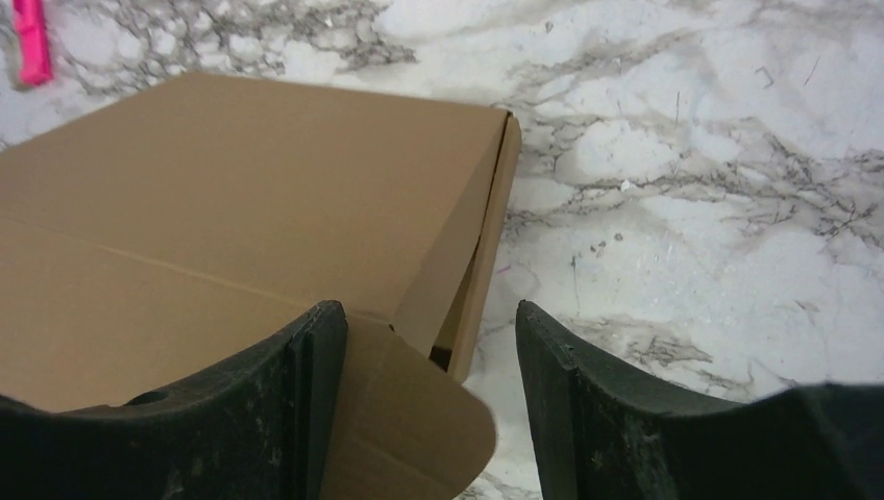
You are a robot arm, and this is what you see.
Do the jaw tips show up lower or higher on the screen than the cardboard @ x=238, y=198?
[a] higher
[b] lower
[b] lower
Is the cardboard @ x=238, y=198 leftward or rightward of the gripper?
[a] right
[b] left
[b] left
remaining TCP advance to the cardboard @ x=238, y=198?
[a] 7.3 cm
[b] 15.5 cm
[a] 7.3 cm
